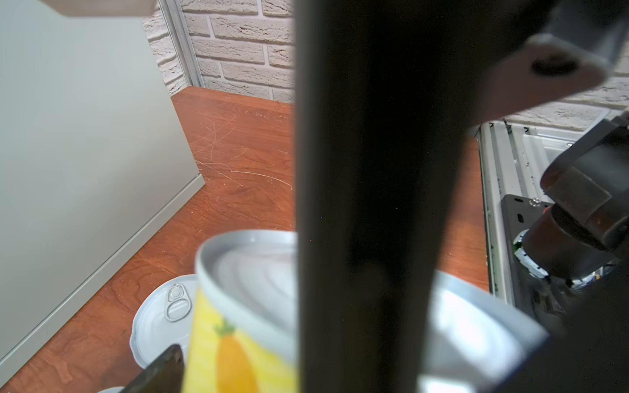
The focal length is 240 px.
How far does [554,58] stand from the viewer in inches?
2.10

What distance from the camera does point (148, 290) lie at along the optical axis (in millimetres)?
270

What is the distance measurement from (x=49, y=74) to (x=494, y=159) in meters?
0.584

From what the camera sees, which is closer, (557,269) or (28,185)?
(28,185)

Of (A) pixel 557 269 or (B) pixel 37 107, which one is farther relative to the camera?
(A) pixel 557 269

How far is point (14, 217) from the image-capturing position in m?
0.190

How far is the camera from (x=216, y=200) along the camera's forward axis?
0.371 meters

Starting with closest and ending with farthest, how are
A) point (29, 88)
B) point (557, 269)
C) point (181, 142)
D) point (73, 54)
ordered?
point (29, 88) → point (73, 54) → point (557, 269) → point (181, 142)

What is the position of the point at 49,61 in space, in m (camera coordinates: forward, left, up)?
(0.194, 0.217, 0.103)

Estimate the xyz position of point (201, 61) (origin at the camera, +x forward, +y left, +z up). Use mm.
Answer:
(675, 312, 344)

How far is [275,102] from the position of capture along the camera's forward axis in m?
0.597

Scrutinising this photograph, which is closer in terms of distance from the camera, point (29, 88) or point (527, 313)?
point (29, 88)

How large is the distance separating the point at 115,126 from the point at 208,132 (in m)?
0.261

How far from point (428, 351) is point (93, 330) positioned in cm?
32.9

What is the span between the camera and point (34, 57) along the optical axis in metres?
0.186

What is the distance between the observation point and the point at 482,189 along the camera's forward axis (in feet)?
1.302

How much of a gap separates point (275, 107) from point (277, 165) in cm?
21.0

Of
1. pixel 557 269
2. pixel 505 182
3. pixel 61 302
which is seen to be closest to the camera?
pixel 61 302

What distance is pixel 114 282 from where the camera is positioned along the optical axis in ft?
0.901

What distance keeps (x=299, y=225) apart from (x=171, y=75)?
0.779 m

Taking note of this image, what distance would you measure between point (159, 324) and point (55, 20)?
24.5 cm

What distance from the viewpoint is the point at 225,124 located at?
1.736 ft

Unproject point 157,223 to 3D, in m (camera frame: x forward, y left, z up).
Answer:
(0.325, 0.218, -0.036)
